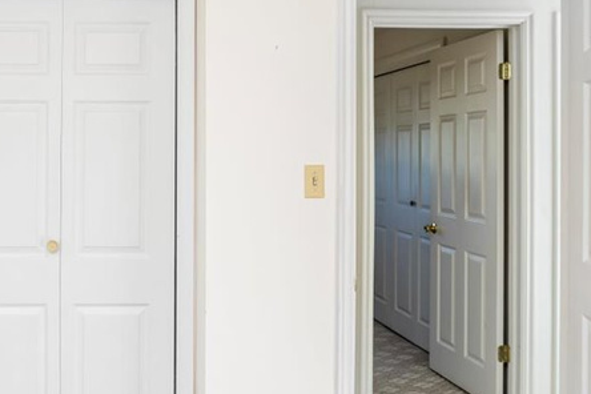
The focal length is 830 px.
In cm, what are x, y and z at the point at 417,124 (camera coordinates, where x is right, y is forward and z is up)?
(78, 579, 46)

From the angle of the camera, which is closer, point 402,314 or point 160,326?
point 160,326

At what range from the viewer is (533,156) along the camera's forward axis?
4388mm

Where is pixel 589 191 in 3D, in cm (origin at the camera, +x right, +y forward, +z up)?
(87, 273, 1)

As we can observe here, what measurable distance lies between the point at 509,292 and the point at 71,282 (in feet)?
7.86

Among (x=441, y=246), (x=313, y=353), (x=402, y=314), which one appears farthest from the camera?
(x=402, y=314)

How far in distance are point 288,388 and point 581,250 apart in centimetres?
101

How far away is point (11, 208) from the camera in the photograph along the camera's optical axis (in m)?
2.99

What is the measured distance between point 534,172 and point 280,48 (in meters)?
2.05

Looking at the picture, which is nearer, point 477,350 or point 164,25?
point 164,25

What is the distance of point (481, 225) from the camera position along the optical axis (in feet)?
15.4

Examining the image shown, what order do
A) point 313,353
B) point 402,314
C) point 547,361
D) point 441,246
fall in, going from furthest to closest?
1. point 402,314
2. point 441,246
3. point 547,361
4. point 313,353

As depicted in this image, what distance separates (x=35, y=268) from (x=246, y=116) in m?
0.99

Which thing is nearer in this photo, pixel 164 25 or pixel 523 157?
pixel 164 25

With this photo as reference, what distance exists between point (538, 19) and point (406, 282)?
2486 mm

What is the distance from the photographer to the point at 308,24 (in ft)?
9.19

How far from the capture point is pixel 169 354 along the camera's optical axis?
10.0 ft

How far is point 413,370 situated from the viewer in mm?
5440

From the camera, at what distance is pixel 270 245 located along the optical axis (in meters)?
2.75

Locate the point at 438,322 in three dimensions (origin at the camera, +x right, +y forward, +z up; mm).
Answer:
(850, 5215, -770)

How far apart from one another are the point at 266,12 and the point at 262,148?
1.42 feet

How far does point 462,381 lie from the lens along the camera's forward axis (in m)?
4.95

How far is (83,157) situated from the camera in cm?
304
